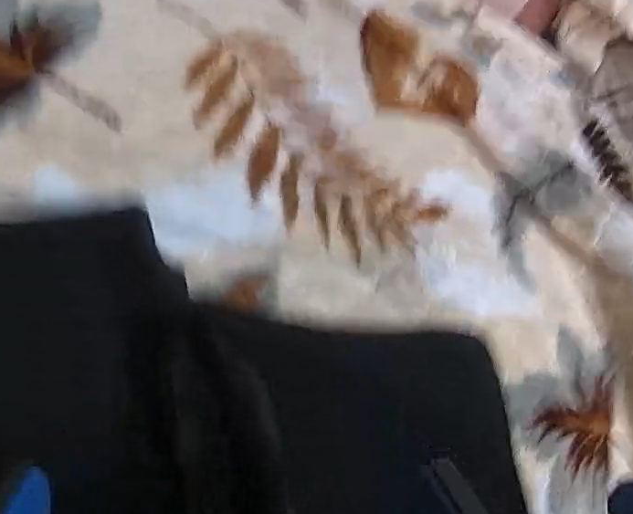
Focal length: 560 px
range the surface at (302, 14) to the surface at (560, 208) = 9.2 in
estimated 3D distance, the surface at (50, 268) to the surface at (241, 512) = 3.6 in
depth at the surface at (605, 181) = 20.4 in
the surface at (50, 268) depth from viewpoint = 6.0 in
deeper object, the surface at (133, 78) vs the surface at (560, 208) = The surface at (560, 208)
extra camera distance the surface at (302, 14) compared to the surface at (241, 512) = 8.5 in
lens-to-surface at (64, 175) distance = 7.5 in
